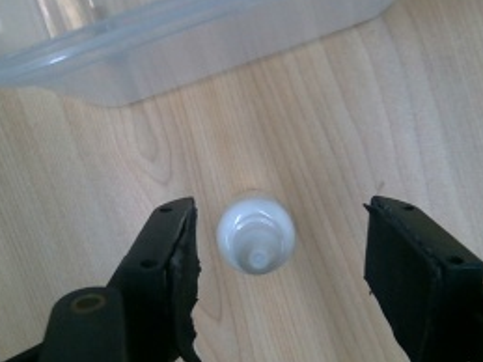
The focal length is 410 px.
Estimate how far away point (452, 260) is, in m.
0.07
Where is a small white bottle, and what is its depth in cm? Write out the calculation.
Location: (256, 234)
Endpoints: (228, 262), (282, 208)
Size in pixels = sqrt((282 - 228)^2 + (262 - 208)^2) = 76 px
Physical size ≈ 2.9 cm
Depth = focal length * physical size / size in pixels = 410 * 2.9 / 76 = 15.6 cm
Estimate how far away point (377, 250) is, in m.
0.10
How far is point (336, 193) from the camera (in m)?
0.20
